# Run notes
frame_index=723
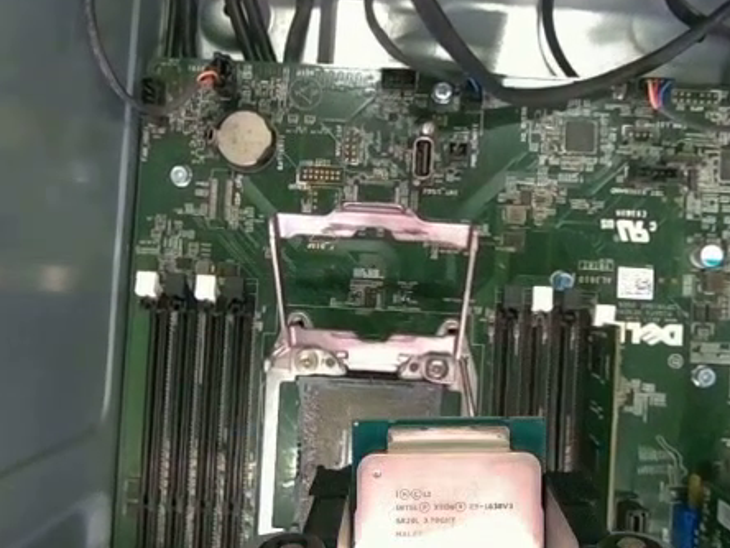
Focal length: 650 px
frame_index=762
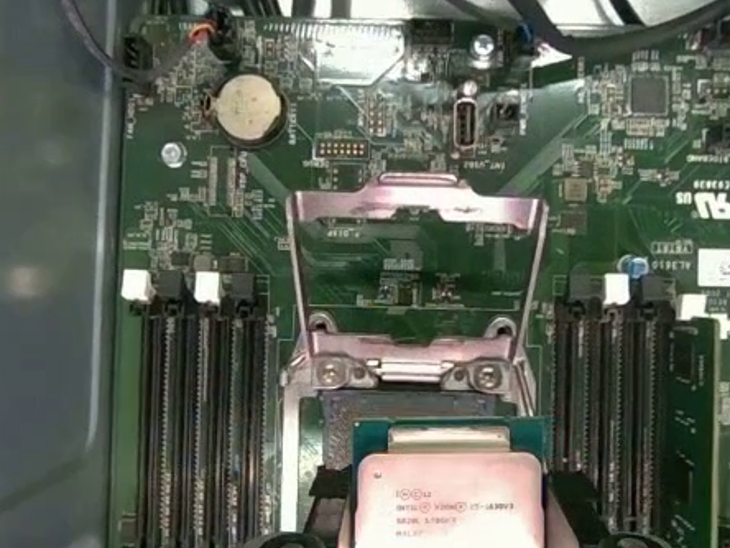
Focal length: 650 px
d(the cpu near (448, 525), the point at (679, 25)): 156 mm
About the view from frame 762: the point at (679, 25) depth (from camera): 185 mm
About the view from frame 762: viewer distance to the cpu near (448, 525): 142 mm
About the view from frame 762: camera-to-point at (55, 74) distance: 172 mm
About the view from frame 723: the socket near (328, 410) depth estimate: 237 mm
